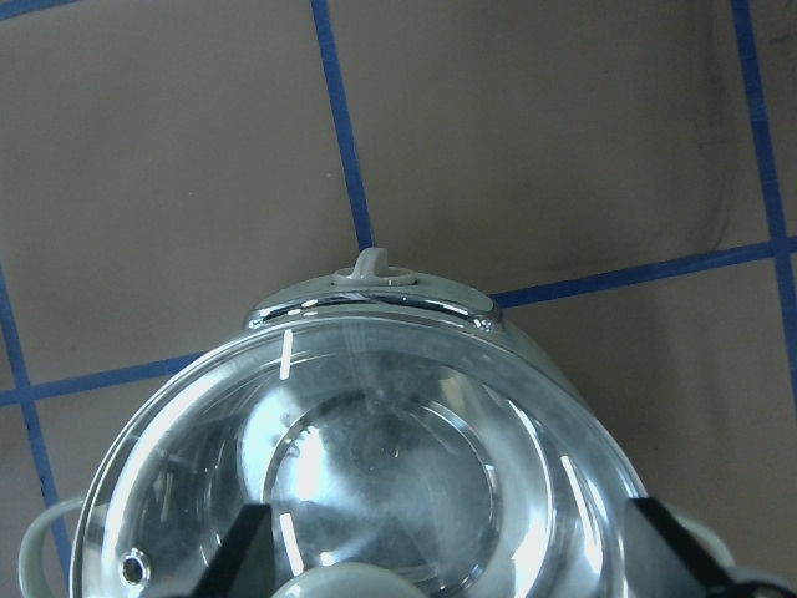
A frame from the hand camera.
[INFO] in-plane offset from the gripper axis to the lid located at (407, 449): left: 0.4 in and down: 1.3 in
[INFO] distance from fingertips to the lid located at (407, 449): 5.7 in
